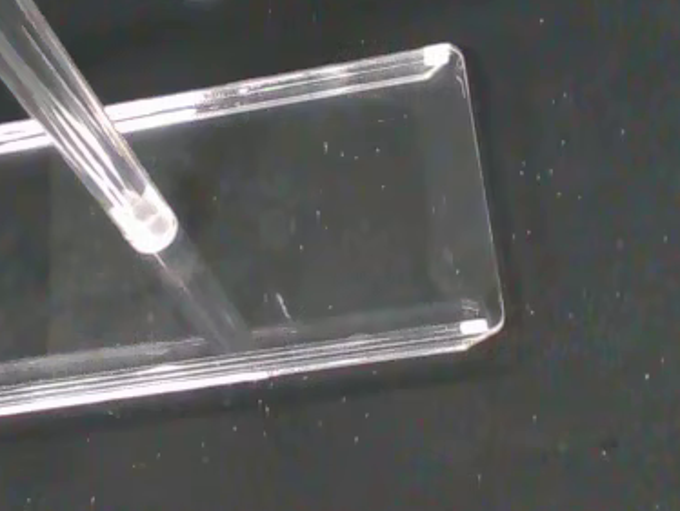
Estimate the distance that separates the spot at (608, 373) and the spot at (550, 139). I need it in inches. 2.9 in
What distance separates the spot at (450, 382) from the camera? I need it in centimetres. 30.3 cm
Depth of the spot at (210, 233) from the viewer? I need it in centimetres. 33.3 cm
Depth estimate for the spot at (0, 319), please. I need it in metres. 0.332 m
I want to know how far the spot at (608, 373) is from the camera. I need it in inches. 11.7 in
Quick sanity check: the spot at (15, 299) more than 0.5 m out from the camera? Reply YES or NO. NO
